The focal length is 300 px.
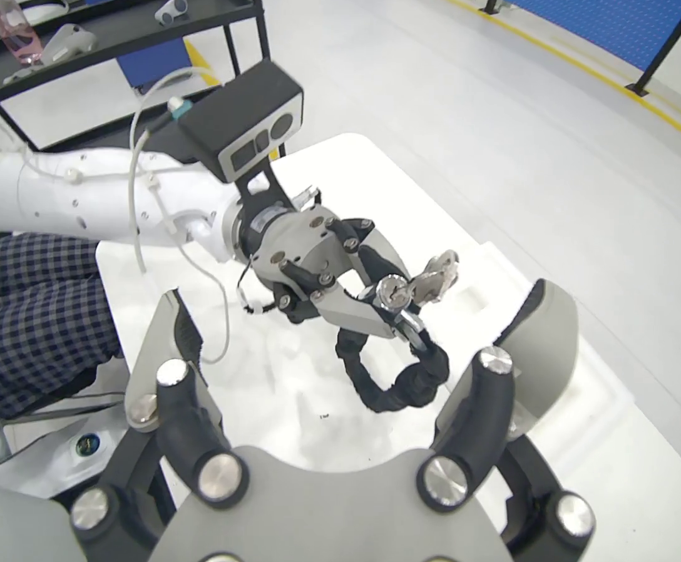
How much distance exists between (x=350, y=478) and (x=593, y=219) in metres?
1.85

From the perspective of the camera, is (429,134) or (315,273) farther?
(429,134)

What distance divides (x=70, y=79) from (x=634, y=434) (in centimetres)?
325.6

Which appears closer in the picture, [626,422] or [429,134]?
[626,422]

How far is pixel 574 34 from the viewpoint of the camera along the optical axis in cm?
242.2

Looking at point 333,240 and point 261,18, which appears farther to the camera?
point 261,18

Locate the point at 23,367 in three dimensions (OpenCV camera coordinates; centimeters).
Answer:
(-54.7, 14.9, 48.4)

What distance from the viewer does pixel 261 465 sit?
0.209 feet

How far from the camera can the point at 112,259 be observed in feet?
1.70

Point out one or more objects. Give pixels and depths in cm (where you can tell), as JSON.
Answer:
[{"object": "key", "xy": [438, 277]}, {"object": "lock", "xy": [391, 293], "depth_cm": 15.9}]

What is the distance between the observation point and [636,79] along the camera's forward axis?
6.899 feet

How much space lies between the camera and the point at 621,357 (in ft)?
3.46

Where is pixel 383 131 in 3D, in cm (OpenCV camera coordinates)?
(24.1, -87.0, 169.6)

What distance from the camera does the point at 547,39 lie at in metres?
2.44

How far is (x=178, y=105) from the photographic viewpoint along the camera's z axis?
16.6 cm

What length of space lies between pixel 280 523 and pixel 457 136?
1973 millimetres

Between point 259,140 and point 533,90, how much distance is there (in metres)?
2.61

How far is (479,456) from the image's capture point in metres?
0.06
